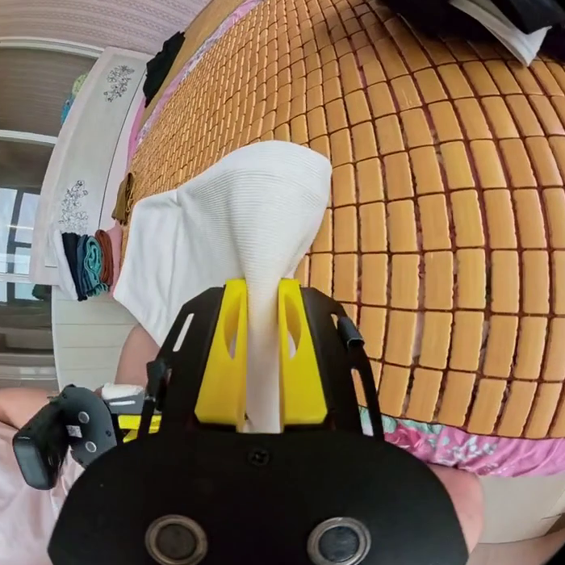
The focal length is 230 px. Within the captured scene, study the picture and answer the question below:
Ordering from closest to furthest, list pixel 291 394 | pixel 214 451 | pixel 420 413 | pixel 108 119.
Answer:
pixel 214 451 → pixel 291 394 → pixel 420 413 → pixel 108 119

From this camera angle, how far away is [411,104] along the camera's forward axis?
13.9cm

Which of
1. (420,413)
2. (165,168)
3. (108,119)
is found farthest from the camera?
(108,119)

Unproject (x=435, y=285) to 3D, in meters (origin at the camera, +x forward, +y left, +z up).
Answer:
(0.135, -0.105, -0.002)

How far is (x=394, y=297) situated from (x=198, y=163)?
42.6 centimetres

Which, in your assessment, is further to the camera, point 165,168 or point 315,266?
point 165,168

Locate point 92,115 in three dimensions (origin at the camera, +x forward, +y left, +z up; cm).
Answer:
(91.5, 125.5, 114.5)

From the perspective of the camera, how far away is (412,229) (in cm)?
14.6

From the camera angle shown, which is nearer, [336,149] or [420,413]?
[420,413]

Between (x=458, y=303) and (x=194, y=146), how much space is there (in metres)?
0.536

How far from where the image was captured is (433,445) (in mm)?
126

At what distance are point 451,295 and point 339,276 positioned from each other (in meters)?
0.088

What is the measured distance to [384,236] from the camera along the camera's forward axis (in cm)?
16.0

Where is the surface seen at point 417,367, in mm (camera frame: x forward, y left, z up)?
(138, -97, -59)

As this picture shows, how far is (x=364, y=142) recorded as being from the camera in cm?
17.1

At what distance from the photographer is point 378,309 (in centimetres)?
16.1

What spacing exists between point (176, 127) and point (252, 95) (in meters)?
0.385

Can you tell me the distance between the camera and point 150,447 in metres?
0.042

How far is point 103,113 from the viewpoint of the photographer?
38.03 inches

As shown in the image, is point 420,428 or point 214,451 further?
point 420,428

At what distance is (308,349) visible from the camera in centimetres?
8.0

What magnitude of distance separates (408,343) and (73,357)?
6.010ft

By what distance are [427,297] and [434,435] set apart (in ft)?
0.347
